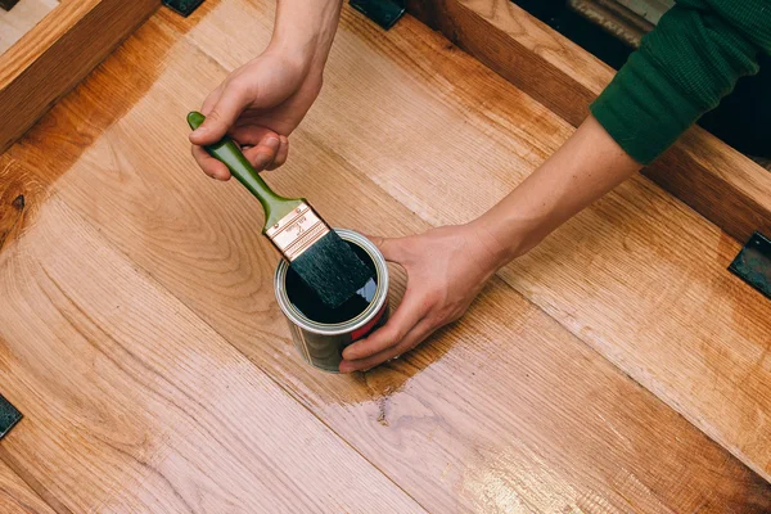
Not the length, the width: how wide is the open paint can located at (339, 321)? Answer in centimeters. 9.7 cm
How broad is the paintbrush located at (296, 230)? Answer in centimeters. 4.4 cm
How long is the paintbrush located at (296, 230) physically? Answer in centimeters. 20.1 cm
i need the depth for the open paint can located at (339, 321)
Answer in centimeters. 86.1 cm
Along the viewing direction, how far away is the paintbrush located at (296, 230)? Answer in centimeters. 83.7 cm
